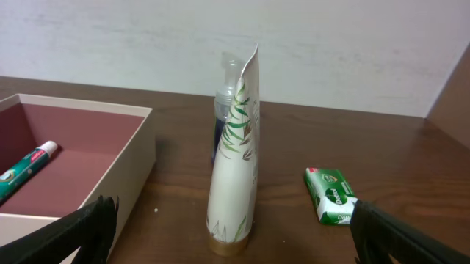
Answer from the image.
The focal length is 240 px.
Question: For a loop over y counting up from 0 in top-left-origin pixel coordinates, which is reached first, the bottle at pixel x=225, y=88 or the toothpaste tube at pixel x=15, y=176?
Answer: the bottle

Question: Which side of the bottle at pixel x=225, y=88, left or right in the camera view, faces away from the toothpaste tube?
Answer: right

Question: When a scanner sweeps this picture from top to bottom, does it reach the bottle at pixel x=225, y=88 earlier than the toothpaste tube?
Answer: yes

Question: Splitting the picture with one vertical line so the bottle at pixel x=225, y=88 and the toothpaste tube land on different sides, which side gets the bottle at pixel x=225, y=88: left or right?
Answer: right

